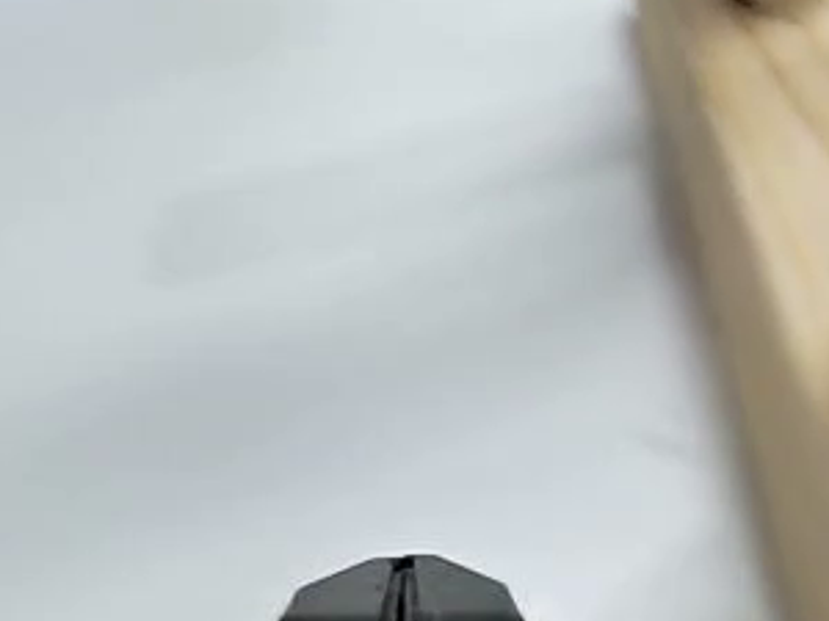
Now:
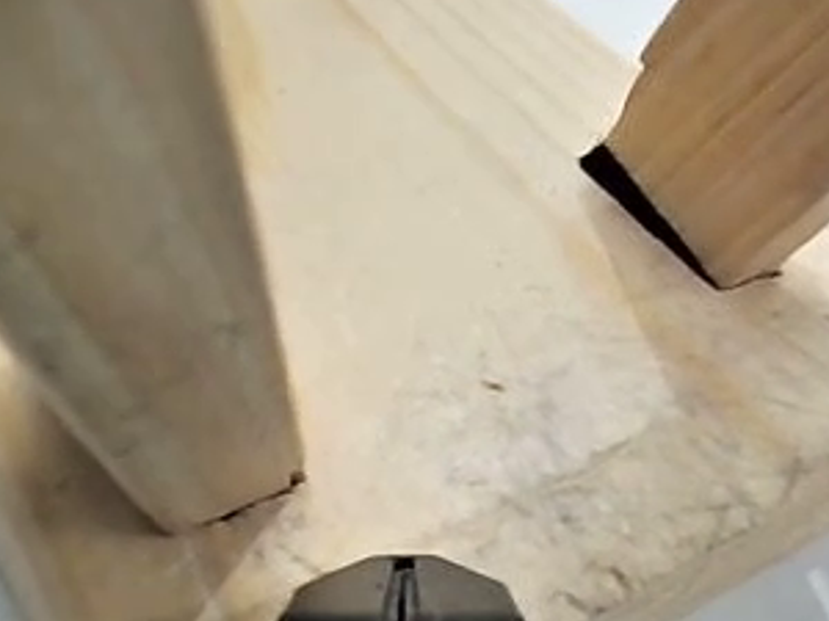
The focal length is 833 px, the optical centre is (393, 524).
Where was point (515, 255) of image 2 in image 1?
out of view
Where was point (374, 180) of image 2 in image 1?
out of view
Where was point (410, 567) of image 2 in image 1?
on the gripper
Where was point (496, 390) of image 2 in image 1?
out of view
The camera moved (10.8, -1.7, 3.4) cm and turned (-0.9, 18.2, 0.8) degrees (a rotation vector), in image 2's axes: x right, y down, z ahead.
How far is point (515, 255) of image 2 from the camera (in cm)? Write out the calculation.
Same point in image 1: out of view, so can't triangulate
Depth by eye ≈ 13.7 cm
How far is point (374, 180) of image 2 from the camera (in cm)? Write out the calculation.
Same point in image 1: out of view, so can't triangulate
Depth by eye ≈ 14.4 cm
